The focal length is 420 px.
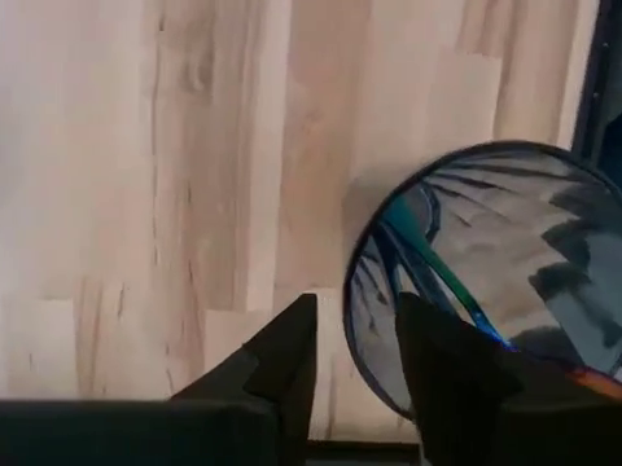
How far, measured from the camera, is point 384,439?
0.995ft

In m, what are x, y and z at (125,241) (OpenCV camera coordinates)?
(-0.119, 0.005, 0.271)

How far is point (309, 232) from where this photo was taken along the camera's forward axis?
0.273 metres

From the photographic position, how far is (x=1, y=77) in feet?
0.822

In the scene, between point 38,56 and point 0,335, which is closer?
point 38,56

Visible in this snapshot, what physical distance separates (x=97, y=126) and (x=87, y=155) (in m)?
0.020

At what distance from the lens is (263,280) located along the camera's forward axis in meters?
0.278

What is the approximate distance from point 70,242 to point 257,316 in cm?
12.9

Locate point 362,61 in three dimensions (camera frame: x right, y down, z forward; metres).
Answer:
(0.031, -0.104, 0.253)

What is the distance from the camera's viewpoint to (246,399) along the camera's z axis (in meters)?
0.056

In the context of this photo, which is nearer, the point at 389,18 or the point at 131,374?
the point at 389,18

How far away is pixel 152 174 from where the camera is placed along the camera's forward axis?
0.865ft

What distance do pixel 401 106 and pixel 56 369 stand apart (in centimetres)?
28.8

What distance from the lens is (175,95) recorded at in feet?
0.836

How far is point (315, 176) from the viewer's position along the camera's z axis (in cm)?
26.6

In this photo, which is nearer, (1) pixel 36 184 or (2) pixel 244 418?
(2) pixel 244 418

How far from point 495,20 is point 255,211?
187 millimetres
